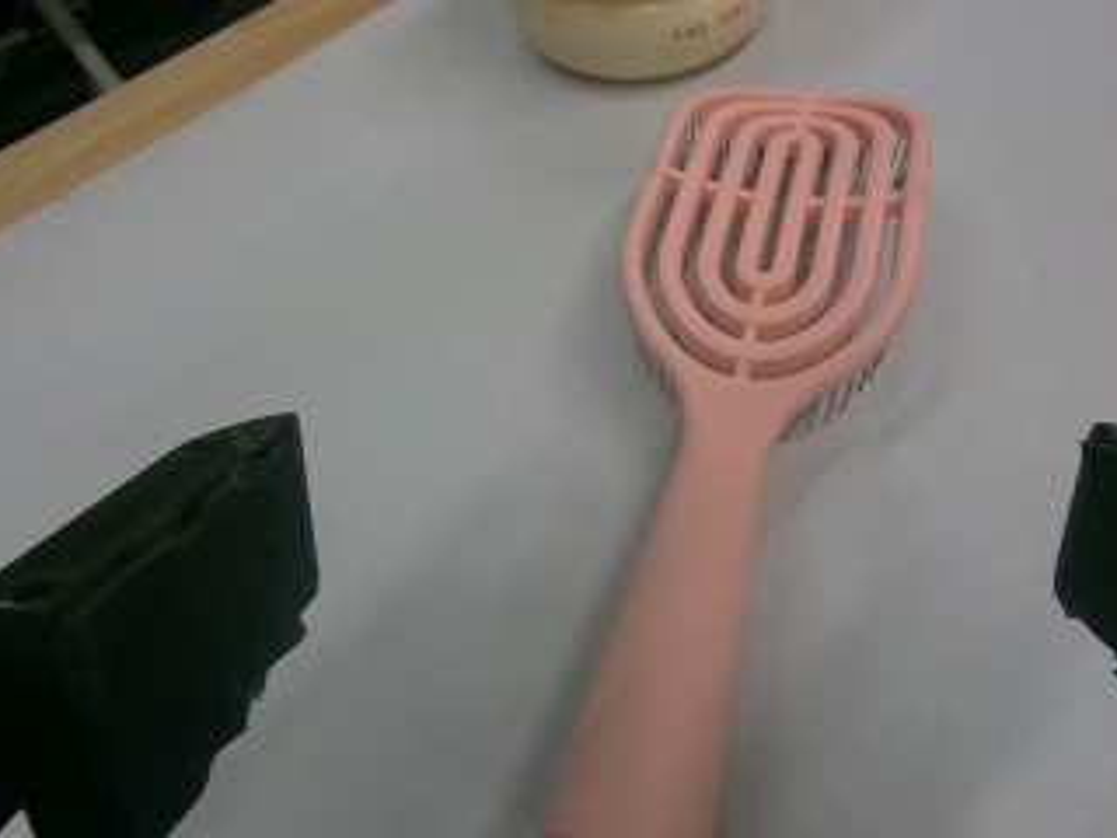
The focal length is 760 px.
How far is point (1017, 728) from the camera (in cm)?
15.3
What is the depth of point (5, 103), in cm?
135.6
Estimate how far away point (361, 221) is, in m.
0.261
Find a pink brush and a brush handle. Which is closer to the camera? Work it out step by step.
Pink brush: pixel (776, 225), depth ~ 19.9 cm
Brush handle: pixel (644, 769), depth ~ 12.4 cm
Compare the depths: 12.4 < 19.9
Closer: brush handle
